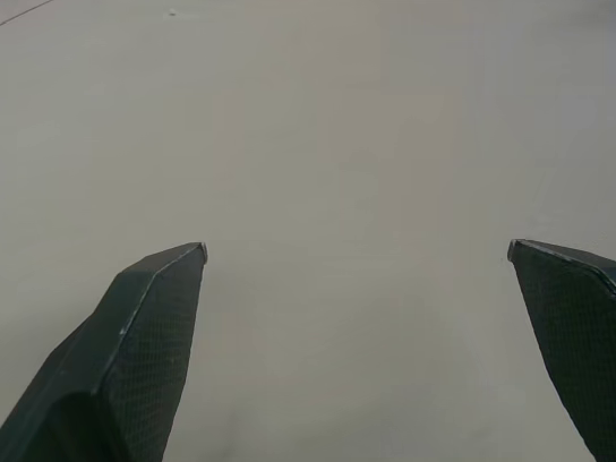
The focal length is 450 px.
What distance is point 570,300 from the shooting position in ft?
0.258

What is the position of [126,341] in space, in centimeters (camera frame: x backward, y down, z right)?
(-6.2, 1.5, -2.5)

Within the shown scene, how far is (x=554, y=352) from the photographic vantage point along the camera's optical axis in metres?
0.084

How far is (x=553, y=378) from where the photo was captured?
85 millimetres

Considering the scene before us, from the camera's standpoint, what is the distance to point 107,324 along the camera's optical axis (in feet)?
0.209

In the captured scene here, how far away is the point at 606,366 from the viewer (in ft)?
0.226

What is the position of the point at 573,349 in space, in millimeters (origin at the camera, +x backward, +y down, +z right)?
(-78, 21, 46)

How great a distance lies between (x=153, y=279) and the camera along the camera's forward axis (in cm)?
7.3

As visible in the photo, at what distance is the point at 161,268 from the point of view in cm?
7.7

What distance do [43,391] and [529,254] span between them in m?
0.090

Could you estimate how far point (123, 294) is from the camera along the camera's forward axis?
0.069 meters

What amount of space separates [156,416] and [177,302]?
0.78 inches

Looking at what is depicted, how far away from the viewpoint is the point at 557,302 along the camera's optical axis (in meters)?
0.083

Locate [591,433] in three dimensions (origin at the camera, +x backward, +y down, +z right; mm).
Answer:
(-73, 33, 47)

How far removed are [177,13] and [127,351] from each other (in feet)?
0.991
